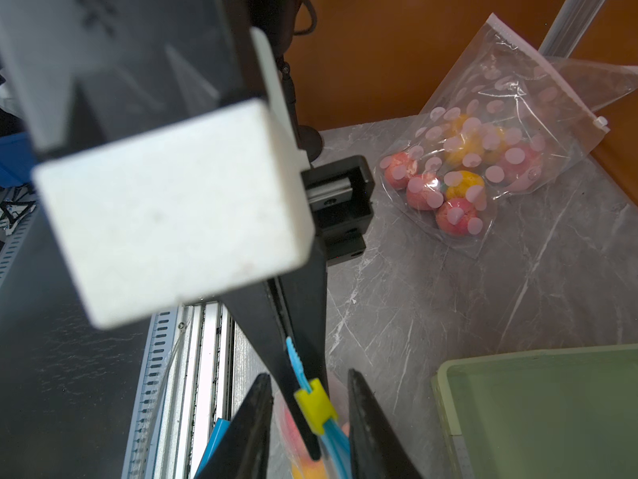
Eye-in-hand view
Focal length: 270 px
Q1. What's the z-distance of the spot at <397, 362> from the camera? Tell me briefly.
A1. About 393mm.

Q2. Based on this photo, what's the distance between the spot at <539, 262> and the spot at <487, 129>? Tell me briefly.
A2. Estimated: 218mm.

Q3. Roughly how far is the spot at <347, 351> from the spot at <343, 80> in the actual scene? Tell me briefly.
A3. Around 516mm, point to point.

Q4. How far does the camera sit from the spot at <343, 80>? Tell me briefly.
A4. The spot at <343, 80> sits about 589mm away.

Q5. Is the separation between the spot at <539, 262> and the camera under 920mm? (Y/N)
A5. Y

